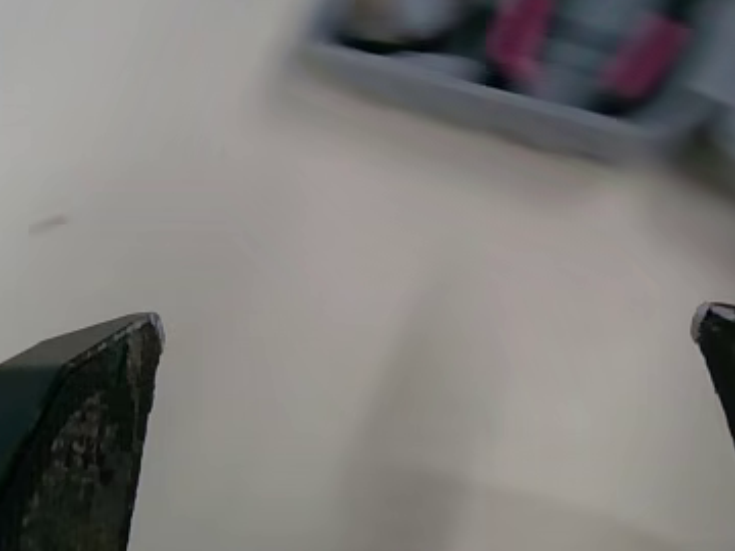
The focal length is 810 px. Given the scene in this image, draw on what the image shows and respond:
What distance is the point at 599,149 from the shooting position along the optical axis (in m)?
0.207

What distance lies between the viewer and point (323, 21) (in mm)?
246

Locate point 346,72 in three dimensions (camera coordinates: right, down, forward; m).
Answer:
(-0.006, -0.060, 0.236)

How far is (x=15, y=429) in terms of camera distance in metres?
0.065

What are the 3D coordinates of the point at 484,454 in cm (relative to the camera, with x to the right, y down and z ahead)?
(2.7, 4.1, 18.4)

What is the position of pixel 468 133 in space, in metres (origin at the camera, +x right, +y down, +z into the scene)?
(0.028, -0.039, 0.221)

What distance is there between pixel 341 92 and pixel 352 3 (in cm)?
2.9

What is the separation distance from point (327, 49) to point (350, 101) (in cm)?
1.6

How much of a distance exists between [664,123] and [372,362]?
0.094 m

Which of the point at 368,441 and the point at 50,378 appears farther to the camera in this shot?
the point at 368,441

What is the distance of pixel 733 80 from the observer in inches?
7.70

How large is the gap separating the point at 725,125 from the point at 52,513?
0.588ft

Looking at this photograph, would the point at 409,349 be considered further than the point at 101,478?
Yes

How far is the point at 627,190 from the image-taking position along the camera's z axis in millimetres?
202

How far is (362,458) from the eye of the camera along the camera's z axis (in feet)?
0.621

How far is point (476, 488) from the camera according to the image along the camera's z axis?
0.592 feet

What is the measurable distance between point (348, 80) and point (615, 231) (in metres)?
0.092

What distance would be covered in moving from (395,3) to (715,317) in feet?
0.541

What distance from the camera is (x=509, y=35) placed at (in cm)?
22.2

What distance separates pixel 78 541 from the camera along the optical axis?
0.239 feet
